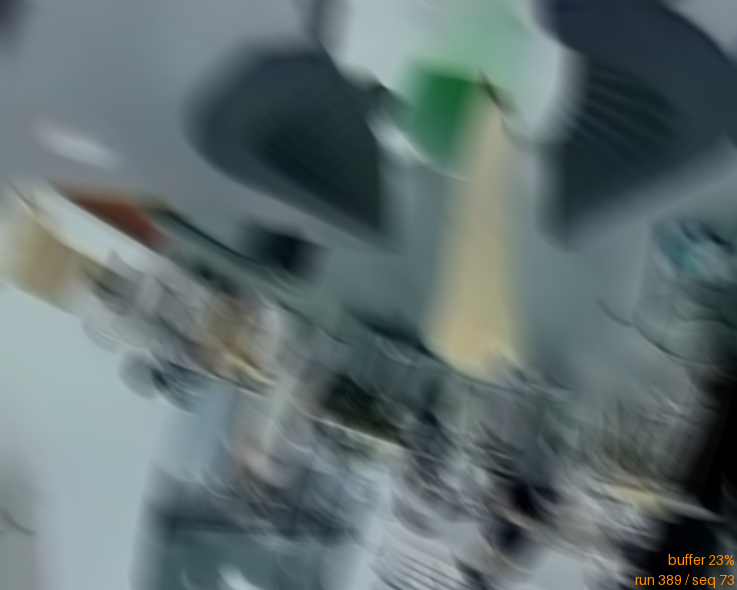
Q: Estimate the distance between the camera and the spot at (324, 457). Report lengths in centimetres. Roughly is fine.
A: 472 centimetres
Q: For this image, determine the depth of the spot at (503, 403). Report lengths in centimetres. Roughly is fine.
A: 298 centimetres
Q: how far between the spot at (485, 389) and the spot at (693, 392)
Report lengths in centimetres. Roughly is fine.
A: 178 centimetres
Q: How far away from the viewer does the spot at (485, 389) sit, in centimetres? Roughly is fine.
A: 279 centimetres
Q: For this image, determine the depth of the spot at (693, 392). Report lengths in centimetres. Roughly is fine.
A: 118 centimetres
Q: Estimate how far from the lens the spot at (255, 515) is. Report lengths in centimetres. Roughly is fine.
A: 393 centimetres
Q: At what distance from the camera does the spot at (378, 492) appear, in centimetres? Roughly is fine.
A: 504 centimetres
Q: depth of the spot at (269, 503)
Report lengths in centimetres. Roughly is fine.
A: 407 centimetres
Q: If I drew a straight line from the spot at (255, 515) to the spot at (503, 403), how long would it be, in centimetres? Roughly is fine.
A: 359 centimetres
